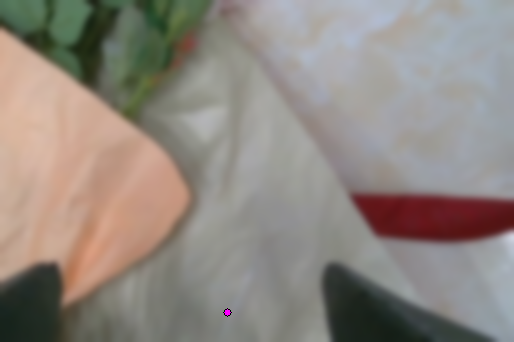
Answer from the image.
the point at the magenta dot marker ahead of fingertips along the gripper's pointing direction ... 5.9cm
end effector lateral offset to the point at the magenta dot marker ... Right by 2.2cm
